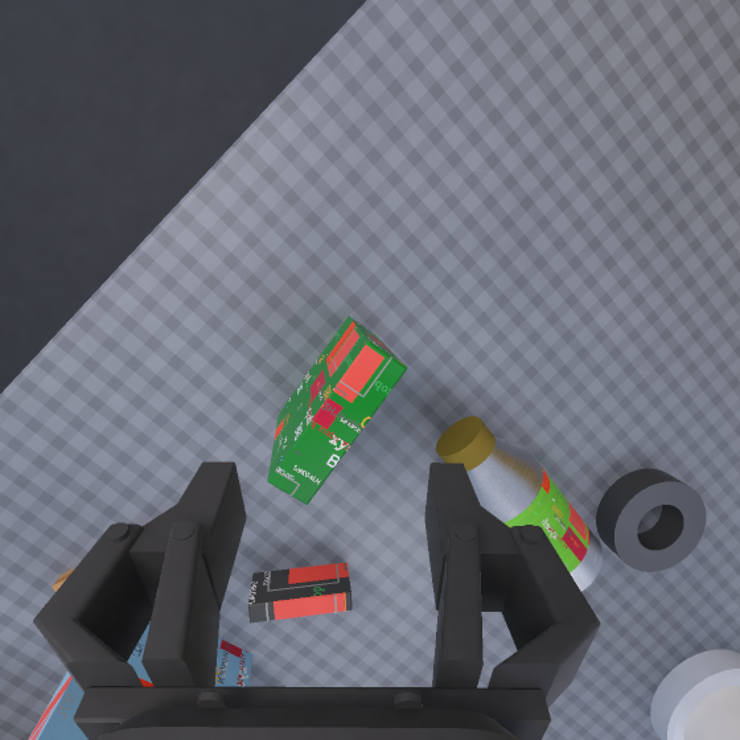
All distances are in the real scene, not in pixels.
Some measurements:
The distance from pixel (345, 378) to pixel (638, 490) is 21.9 cm.
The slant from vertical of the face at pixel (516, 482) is 58 degrees.
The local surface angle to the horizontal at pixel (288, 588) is 90 degrees.
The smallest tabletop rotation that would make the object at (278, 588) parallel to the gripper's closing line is 2 degrees.
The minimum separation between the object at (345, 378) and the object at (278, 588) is 8.8 cm.
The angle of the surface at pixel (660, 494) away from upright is 90 degrees.
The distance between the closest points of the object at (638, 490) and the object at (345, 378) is 18.5 cm.
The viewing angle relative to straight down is 15 degrees.
